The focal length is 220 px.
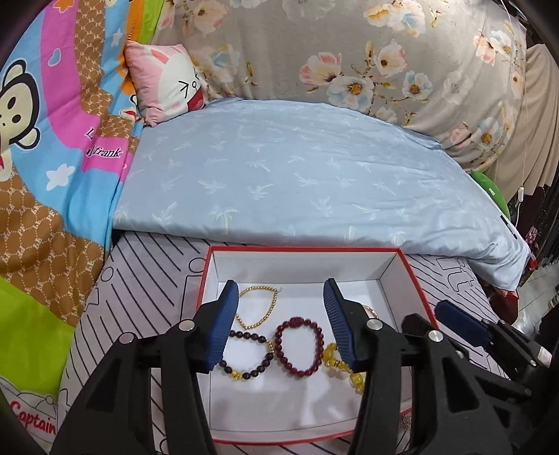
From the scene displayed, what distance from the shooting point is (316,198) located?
0.35m

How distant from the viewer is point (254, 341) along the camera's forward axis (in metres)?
0.20

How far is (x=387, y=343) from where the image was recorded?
62mm

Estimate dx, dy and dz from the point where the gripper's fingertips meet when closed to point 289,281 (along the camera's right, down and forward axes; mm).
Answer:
(12, 32, 128)

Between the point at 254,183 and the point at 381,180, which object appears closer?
the point at 254,183

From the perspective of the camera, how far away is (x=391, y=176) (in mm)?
472

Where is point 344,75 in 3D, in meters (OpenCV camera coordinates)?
(0.287, -0.670, 0.746)

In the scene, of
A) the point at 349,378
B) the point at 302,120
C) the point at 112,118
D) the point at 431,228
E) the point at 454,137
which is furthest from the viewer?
the point at 454,137

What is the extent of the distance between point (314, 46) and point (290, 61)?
0.421 ft

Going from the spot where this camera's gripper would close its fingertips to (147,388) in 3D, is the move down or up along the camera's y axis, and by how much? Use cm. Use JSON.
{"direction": "down", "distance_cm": 2.4}

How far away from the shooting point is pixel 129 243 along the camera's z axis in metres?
0.27

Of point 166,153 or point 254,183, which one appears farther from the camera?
point 166,153

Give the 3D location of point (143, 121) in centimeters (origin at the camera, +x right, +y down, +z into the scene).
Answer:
(-44.5, -34.5, 53.5)

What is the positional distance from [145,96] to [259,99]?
0.52 metres

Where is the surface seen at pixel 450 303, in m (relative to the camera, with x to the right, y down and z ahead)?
(0.135, 0.060, 0.121)

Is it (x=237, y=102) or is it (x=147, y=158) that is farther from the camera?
(x=237, y=102)

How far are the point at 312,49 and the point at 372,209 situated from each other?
0.78 m

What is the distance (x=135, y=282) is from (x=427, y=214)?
0.53m

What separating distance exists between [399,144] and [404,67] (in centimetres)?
39.9

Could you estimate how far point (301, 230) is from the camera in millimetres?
289

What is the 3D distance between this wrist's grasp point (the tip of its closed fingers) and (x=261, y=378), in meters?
0.12

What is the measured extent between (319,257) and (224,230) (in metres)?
0.13

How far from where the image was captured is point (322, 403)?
0.15 metres

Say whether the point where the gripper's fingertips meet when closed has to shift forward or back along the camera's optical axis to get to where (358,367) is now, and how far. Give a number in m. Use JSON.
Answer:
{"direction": "back", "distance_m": 0.069}

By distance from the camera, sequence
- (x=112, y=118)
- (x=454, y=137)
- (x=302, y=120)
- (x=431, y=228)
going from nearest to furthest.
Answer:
(x=431, y=228)
(x=112, y=118)
(x=302, y=120)
(x=454, y=137)

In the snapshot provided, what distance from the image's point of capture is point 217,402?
0.477 ft

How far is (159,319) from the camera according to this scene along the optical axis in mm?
200
